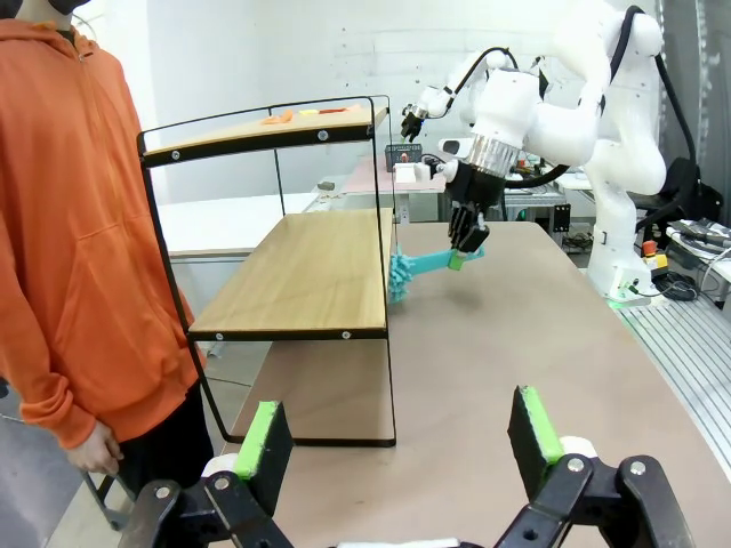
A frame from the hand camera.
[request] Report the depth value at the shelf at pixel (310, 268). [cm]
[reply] 50.6 centimeters
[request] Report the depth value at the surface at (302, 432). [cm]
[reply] 47.0 centimeters
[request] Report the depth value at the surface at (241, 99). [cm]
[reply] 277.8 centimeters
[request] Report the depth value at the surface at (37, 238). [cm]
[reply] 41.7 centimeters
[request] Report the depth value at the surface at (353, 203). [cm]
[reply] 228.2 centimeters
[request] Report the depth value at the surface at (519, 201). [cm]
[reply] 199.9 centimeters
